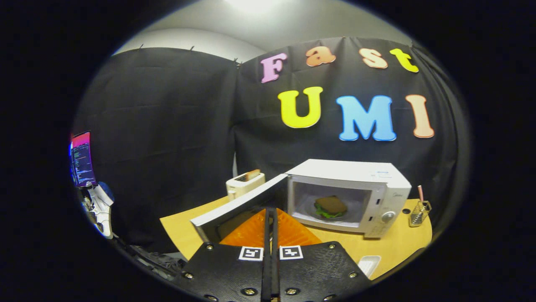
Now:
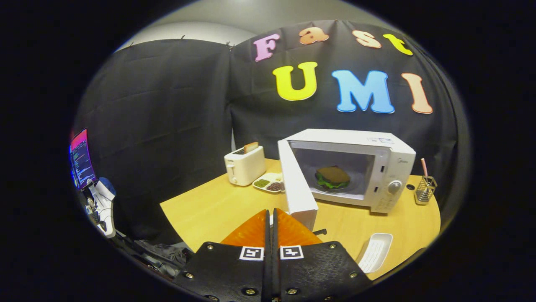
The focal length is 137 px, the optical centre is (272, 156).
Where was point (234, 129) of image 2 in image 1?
[236, 152]
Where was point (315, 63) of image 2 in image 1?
[321, 89]
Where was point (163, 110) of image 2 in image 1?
[167, 126]
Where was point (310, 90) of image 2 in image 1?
[314, 117]
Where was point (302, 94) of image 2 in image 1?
[305, 122]
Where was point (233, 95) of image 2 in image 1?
[238, 117]
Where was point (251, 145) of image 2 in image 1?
[253, 172]
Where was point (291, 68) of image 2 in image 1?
[297, 92]
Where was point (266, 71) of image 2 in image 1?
[272, 94]
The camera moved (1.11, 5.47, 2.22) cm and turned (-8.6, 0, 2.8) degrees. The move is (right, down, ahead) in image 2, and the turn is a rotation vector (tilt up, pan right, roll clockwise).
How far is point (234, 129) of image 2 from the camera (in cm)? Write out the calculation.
Match in image 1: (236, 152)
Lens distortion: too large to triangulate
Depth by eye ~ 119.3 cm
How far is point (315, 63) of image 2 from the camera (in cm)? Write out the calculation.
Match in image 1: (321, 89)
Lens distortion: too large to triangulate
Depth by eye ~ 64.0 cm
